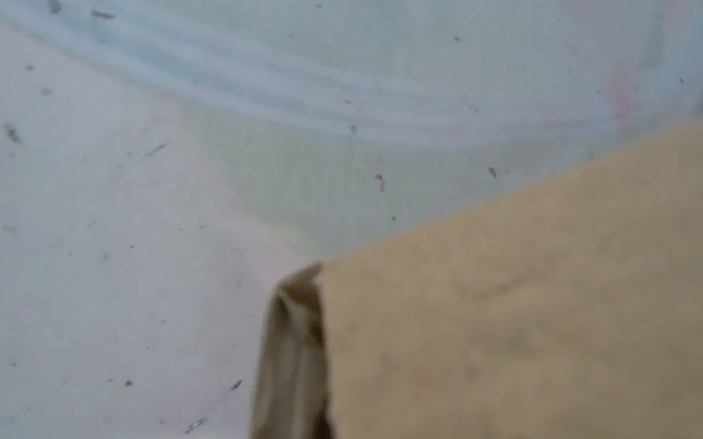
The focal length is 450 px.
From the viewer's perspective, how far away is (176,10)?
0.433 feet

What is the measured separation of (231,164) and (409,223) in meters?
0.05

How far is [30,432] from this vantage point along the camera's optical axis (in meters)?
0.11

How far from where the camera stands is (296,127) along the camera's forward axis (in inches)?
5.40

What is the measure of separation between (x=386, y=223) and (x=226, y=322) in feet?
0.18

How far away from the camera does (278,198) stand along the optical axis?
0.437ft

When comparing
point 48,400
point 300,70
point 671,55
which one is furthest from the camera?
point 671,55

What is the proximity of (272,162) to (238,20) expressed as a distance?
0.120ft

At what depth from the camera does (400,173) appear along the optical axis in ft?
0.48

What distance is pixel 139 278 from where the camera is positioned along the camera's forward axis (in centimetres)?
12.1

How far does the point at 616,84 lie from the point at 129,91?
6.80 inches

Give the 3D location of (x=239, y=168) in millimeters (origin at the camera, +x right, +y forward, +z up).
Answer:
(-29, 131, 12)

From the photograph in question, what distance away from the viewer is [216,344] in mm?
123

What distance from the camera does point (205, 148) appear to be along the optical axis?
0.13 m

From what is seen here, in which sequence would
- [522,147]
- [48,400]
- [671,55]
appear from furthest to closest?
1. [671,55]
2. [522,147]
3. [48,400]

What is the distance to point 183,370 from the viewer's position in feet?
0.40

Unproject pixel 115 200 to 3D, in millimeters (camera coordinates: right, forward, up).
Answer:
(-57, 122, 3)

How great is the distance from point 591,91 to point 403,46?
0.268 feet

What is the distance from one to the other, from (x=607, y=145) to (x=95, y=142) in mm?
173

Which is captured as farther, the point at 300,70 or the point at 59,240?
the point at 300,70

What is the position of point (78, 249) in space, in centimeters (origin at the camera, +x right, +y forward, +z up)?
(-6.4, 11.8, -0.8)

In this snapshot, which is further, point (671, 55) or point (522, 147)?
point (671, 55)

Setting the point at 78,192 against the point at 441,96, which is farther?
the point at 441,96
